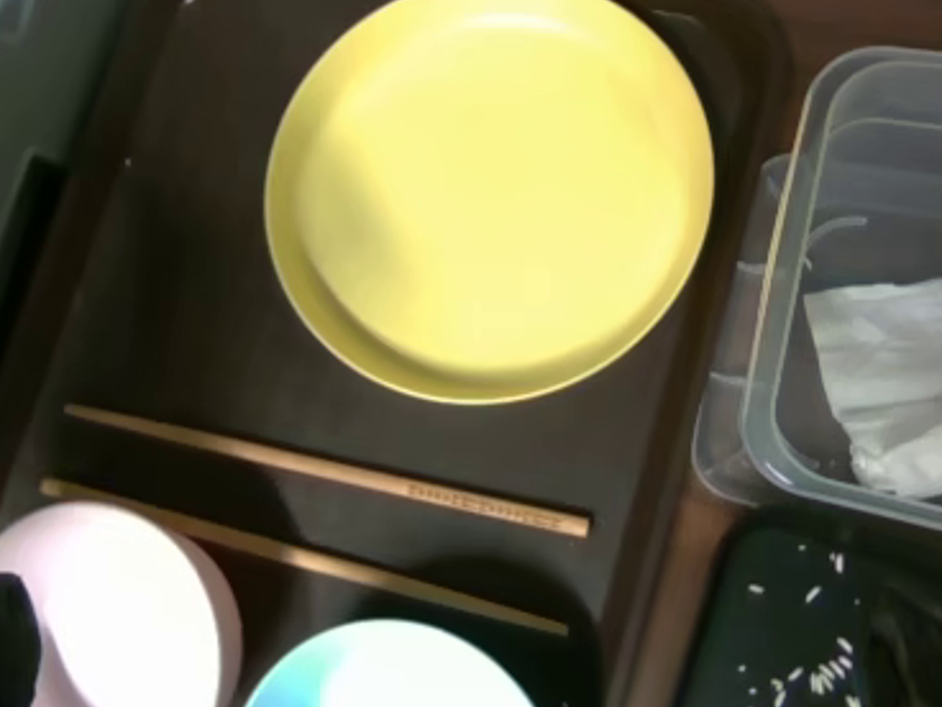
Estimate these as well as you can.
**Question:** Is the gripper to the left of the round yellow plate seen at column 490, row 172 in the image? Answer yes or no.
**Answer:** Yes.

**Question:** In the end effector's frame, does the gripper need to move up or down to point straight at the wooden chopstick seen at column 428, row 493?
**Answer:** down

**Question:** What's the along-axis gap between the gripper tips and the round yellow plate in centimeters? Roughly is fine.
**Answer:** 29

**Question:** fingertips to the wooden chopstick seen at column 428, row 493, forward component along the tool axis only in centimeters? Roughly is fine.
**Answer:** 22

